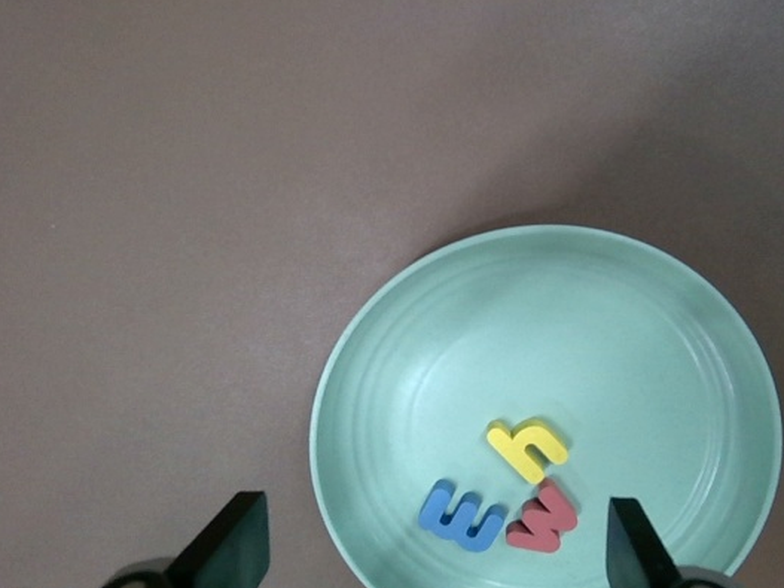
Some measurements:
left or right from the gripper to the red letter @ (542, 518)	right
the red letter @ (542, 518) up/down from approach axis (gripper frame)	down: 4.5 centimeters
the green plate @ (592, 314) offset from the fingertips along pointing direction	9.3 centimeters
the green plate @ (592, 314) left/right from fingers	right: 6.1 centimeters
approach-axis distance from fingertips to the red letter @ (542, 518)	10.0 centimeters
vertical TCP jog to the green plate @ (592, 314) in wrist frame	up: 5.1 centimeters
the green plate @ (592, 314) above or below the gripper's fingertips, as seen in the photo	above
